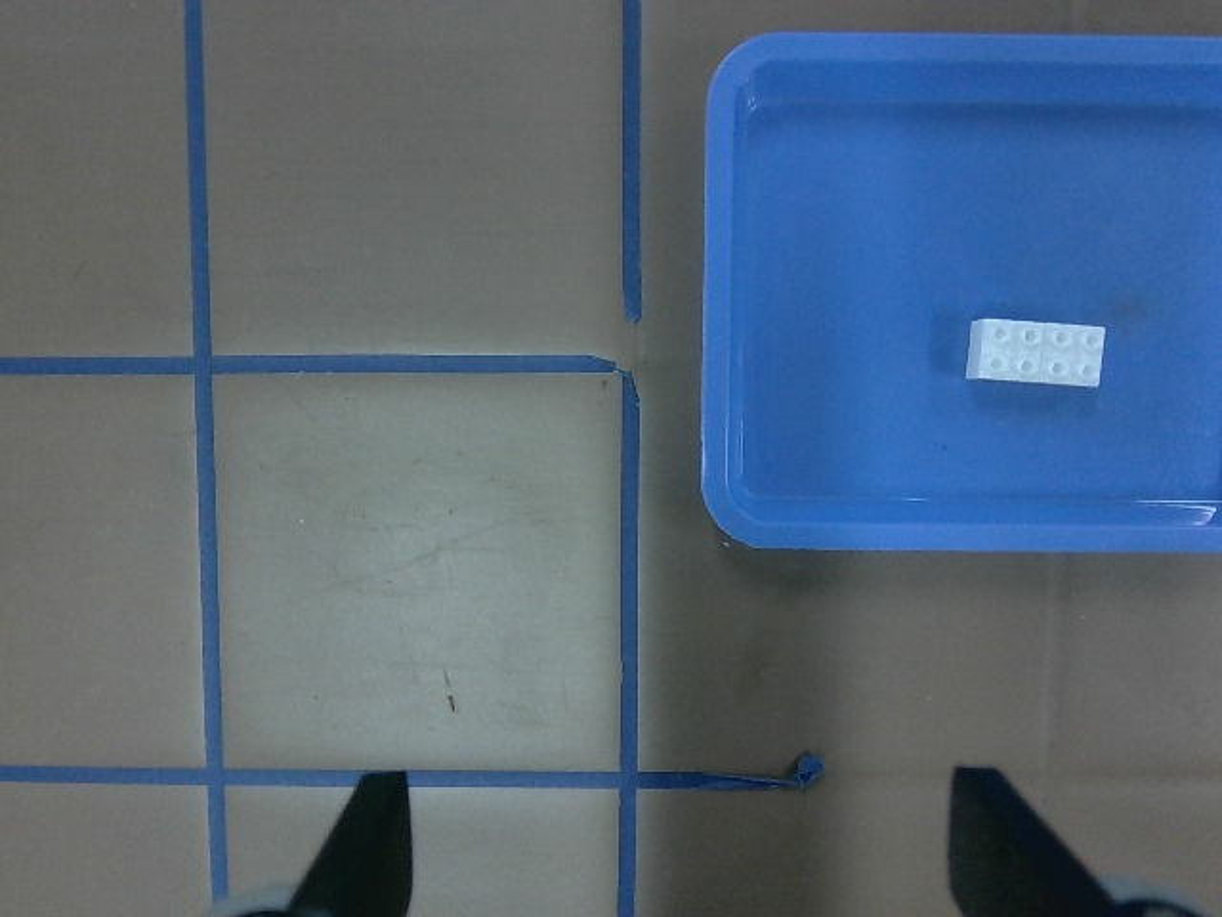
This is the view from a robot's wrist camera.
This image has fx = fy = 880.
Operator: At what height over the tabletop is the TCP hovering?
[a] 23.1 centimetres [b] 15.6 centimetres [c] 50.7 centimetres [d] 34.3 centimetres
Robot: [d] 34.3 centimetres
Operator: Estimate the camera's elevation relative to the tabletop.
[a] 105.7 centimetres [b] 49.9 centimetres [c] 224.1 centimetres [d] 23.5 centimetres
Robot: [b] 49.9 centimetres
